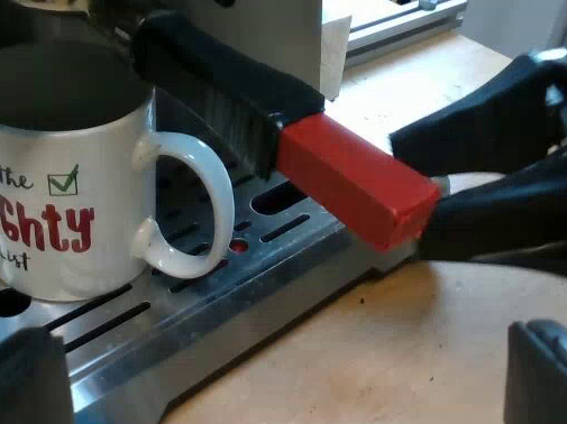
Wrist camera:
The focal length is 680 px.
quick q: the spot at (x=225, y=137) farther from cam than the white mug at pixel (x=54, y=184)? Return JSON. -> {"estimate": false}
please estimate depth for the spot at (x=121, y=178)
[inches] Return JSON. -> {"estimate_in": 11.4}
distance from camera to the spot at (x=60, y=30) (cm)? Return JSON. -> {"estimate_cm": 31.1}
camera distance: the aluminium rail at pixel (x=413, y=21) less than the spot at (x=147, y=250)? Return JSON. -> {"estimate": false}
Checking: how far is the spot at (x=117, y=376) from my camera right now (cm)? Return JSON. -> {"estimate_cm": 29.5}
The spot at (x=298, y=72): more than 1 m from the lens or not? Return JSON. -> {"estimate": false}
